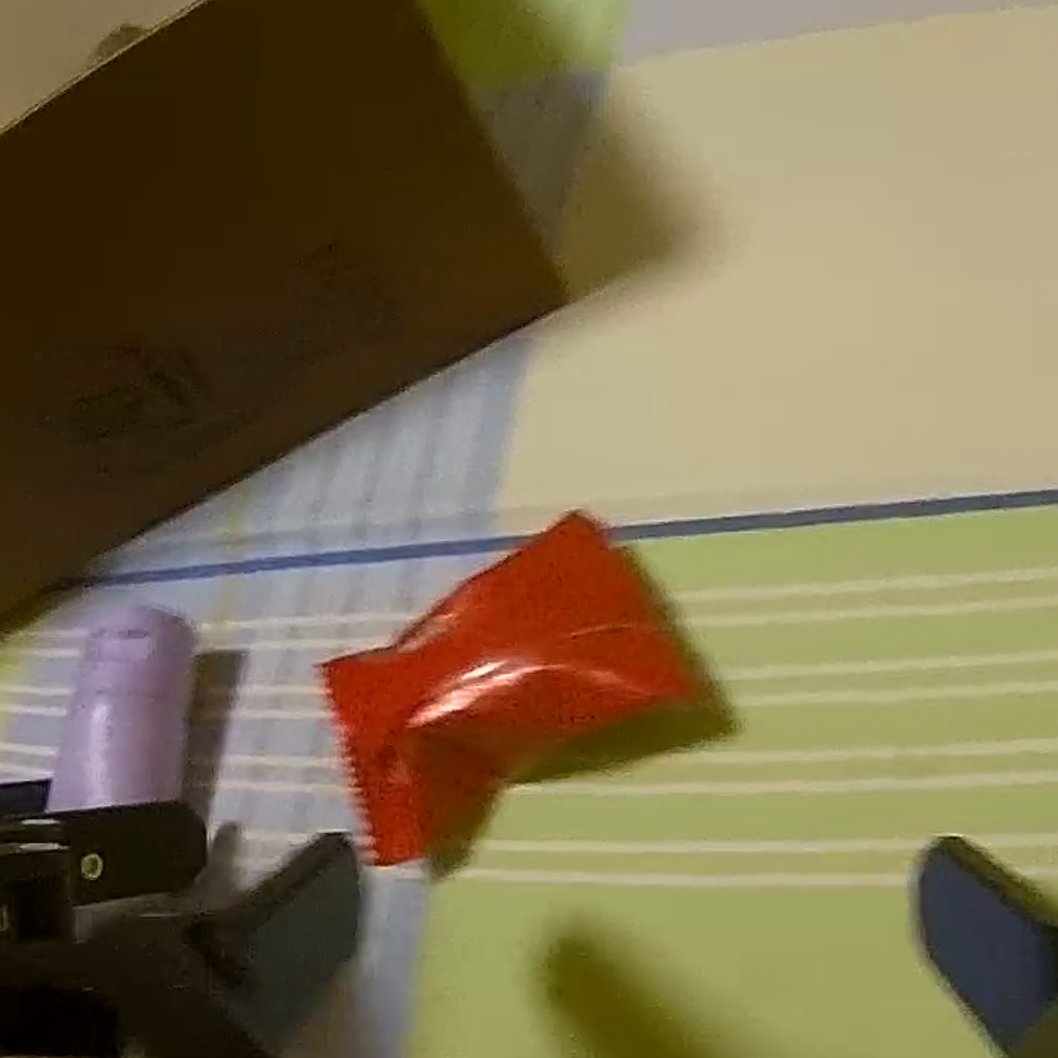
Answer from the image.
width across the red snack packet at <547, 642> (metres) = 0.036
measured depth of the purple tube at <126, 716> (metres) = 0.221
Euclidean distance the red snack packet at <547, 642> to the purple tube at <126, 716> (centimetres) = 9.9
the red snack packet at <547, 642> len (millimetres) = 67
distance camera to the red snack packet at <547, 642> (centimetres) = 20.1
